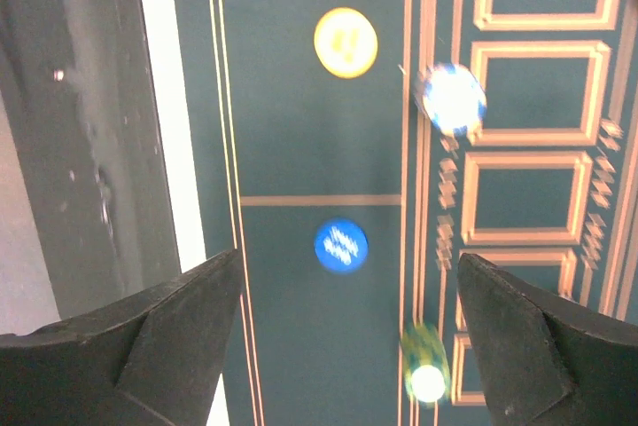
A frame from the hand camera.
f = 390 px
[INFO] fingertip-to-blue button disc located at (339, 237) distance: 8 inches
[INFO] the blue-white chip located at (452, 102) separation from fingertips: 6 inches
